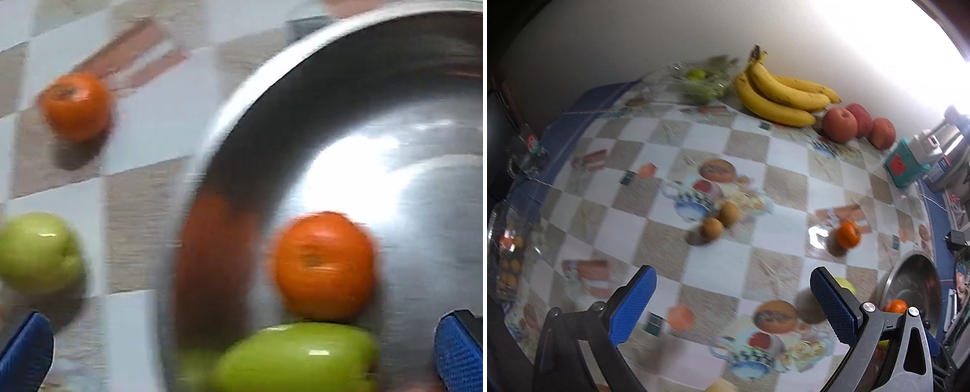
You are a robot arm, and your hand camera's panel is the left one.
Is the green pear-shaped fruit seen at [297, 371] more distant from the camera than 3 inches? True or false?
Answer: True
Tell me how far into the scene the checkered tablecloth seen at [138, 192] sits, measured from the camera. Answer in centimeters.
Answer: 21.9 centimeters
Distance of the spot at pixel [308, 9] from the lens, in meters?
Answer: 0.229 meters
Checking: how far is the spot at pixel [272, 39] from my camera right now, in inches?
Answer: 9.0 inches
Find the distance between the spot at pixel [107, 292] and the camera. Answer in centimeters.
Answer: 20.5 centimeters
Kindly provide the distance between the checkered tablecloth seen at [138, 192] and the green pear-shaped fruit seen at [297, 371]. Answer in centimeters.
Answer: 12.0 centimeters
